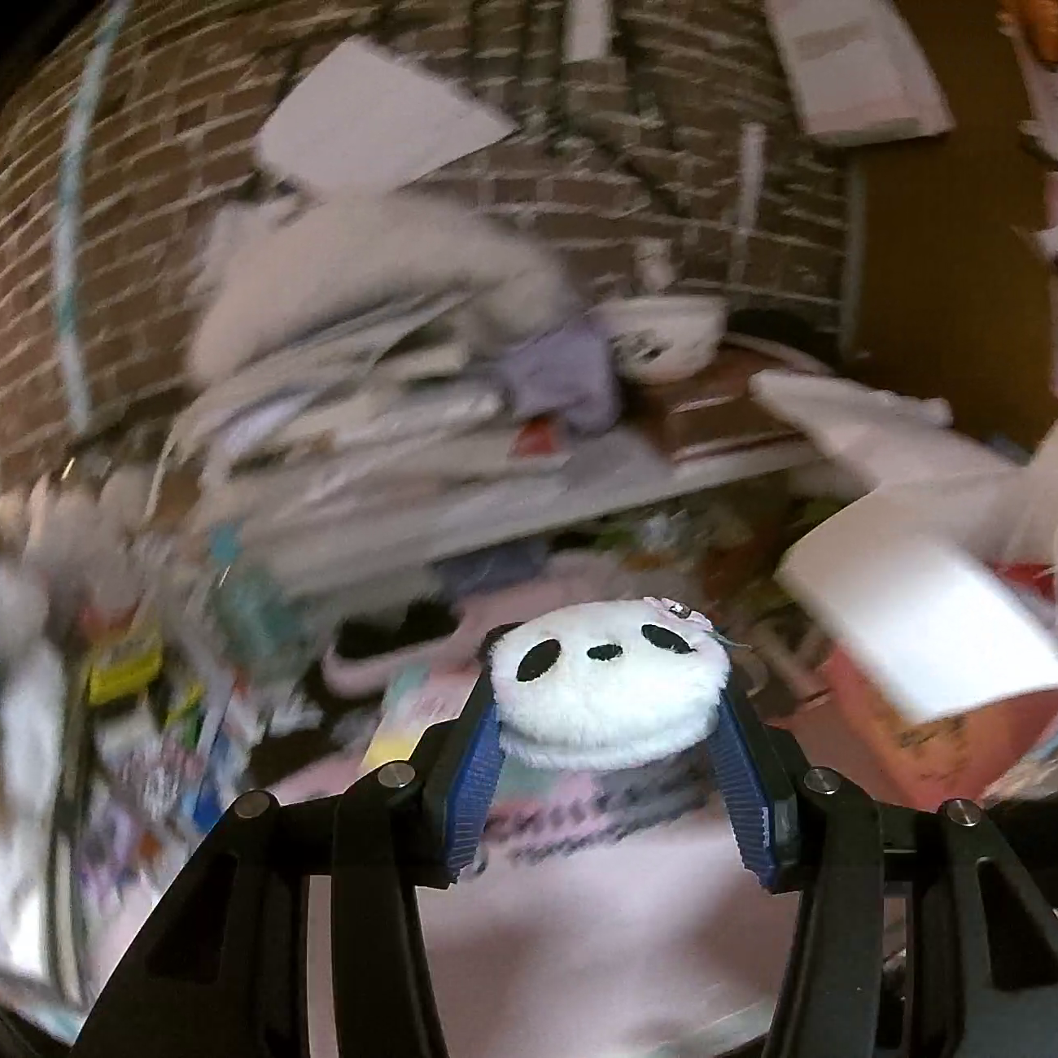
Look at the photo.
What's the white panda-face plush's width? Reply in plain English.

roughly 5.4 centimeters

